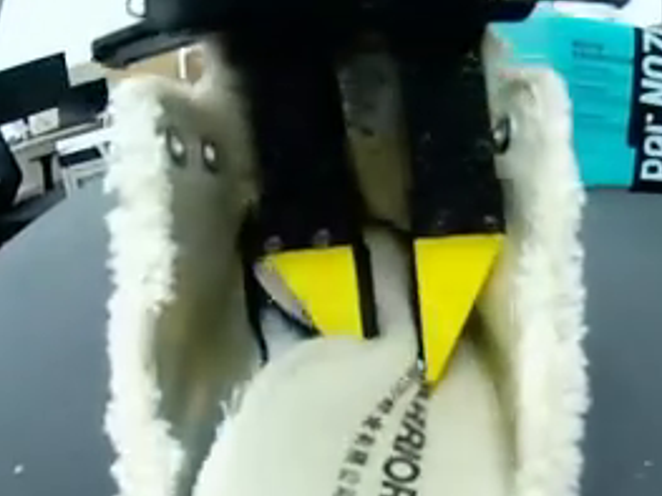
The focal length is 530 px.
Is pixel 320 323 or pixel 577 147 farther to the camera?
pixel 577 147

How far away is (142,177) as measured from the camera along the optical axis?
103 mm

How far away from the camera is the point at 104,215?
1.486 feet

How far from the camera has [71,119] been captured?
2967mm

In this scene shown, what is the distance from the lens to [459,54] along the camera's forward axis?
0.382 ft

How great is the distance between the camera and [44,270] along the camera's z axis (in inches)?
13.30

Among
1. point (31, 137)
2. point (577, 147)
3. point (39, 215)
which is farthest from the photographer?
point (31, 137)

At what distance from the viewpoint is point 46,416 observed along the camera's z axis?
17.5 centimetres

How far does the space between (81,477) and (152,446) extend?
3.45 inches

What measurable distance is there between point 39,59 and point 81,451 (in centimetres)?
331.8

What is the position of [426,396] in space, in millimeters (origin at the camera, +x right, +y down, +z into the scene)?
(21, 32, 109)

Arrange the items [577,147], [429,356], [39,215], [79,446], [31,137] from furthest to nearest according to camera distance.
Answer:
1. [31,137]
2. [39,215]
3. [577,147]
4. [79,446]
5. [429,356]

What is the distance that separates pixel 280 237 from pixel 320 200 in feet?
0.04

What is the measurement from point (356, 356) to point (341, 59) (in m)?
0.07

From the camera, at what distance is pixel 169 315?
0.10 m

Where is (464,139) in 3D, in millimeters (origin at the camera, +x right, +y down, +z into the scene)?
(30, -26, 118)

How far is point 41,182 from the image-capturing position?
101.54 inches

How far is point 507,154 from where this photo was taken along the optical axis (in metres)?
0.12

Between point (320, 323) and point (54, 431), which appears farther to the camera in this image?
point (54, 431)

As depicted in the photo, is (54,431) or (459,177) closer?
(459,177)

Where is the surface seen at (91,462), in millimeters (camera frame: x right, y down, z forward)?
(-79, 65, 149)

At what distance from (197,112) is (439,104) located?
0.180 ft

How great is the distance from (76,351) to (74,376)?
0.02 metres
